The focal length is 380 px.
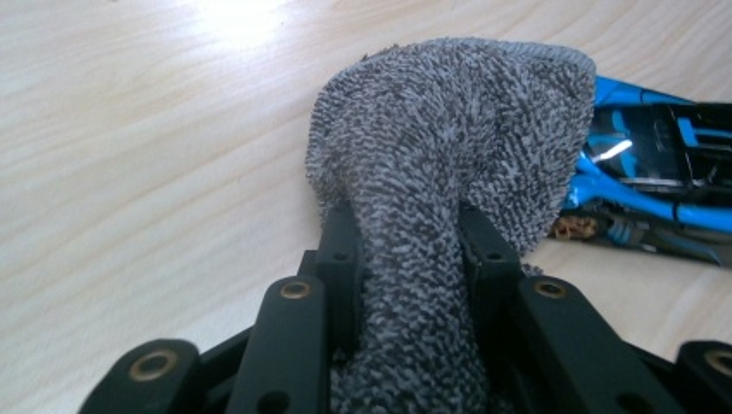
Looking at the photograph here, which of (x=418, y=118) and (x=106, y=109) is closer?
(x=418, y=118)

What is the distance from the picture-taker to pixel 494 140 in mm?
94

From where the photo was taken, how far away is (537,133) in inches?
3.80

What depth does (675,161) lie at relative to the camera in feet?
0.430

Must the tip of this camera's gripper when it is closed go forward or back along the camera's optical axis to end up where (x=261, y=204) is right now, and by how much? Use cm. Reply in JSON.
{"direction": "forward", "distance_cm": 1.9}

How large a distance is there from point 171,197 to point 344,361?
0.296 feet

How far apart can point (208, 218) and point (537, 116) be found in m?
0.106

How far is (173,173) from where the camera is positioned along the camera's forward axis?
0.133 metres

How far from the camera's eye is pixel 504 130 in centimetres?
9.5

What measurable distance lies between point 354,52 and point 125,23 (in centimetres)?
10.0

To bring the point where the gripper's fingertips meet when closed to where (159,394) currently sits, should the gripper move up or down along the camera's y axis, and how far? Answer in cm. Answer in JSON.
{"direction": "down", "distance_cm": 1.8}

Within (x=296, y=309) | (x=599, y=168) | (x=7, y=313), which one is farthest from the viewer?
(x=599, y=168)

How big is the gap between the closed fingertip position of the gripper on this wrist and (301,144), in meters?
0.057

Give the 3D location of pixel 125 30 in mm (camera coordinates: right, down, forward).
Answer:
(-103, -76, 158)

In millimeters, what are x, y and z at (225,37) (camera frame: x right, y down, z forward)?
(-62, -75, 165)

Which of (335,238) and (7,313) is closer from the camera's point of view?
(335,238)

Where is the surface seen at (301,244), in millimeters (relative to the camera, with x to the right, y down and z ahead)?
(-22, 13, 128)

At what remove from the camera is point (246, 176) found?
13.6 cm

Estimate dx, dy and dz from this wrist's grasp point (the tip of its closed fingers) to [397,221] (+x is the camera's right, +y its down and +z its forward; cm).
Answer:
(-0.3, -0.4, -3.5)

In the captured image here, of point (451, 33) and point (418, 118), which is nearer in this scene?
point (418, 118)

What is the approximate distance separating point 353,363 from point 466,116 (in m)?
0.061

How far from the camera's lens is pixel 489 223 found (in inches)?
3.30

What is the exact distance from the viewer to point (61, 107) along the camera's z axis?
0.450ft

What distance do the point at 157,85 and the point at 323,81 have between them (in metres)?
0.066

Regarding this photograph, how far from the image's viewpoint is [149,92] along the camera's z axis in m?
0.146

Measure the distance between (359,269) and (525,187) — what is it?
5.2 centimetres

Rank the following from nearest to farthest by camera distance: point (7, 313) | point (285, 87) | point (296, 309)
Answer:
point (296, 309)
point (7, 313)
point (285, 87)
